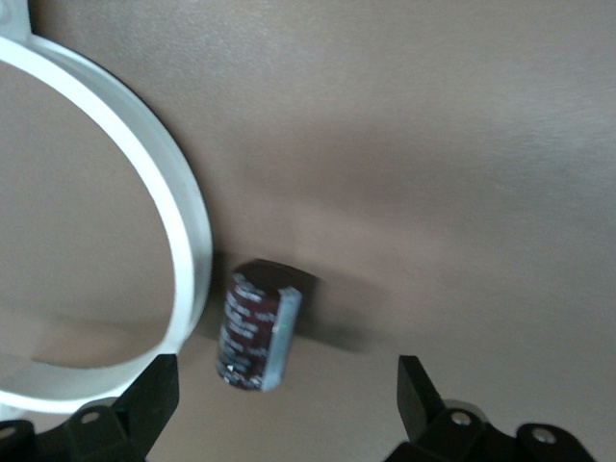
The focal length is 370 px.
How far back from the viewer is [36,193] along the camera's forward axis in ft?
0.529

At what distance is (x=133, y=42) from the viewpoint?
137mm

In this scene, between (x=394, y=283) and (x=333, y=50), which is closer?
(x=333, y=50)

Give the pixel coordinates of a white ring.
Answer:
(184,221)

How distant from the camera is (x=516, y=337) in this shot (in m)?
0.166

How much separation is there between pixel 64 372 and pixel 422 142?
0.205m

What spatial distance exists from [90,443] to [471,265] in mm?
143

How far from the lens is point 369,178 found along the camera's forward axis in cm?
14.7

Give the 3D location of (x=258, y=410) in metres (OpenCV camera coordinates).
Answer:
(-0.027, 0.091, 0.194)

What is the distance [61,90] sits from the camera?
0.120m

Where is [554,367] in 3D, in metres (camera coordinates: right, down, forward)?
(0.112, 0.060, 0.169)

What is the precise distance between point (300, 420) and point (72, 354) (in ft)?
0.403

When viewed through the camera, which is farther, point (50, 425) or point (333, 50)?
point (50, 425)

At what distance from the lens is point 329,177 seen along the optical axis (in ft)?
0.485

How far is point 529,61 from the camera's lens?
0.128 meters

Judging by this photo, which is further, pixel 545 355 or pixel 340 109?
pixel 545 355

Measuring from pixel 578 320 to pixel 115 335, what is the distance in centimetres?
21.5

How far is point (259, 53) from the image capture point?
0.440ft

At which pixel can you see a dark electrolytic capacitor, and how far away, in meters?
[252,326], 0.141 meters
